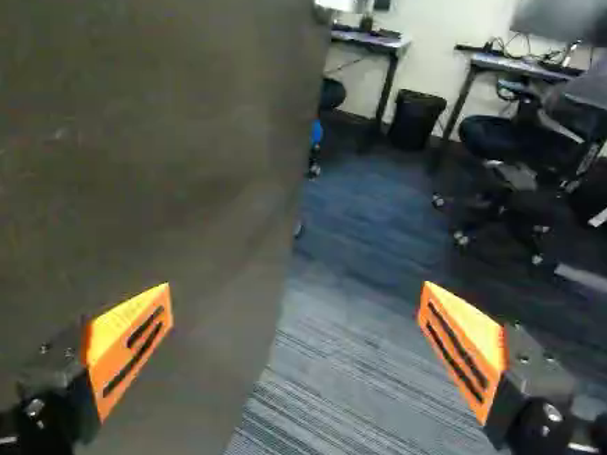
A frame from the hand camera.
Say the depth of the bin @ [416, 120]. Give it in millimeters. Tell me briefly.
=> The depth of the bin @ [416, 120] is 2639 mm.
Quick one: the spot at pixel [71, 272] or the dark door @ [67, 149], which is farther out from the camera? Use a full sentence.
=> When the dark door @ [67, 149] and the spot at pixel [71, 272] are compared by camera distance, the farther is the spot at pixel [71, 272].
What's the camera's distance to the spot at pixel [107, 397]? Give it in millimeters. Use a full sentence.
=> The estimated depth of the spot at pixel [107, 397] from the camera is 128 mm.
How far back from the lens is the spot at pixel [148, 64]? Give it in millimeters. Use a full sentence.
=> The distance between the lens and the spot at pixel [148, 64] is 200 mm.
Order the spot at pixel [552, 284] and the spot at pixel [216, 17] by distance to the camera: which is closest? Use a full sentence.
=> Measured from the camera, the closer of the spot at pixel [552, 284] and the spot at pixel [216, 17] is the spot at pixel [216, 17].
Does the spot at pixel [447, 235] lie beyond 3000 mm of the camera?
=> no
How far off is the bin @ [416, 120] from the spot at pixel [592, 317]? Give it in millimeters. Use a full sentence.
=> The estimated distance from the bin @ [416, 120] to the spot at pixel [592, 317] is 1738 mm.
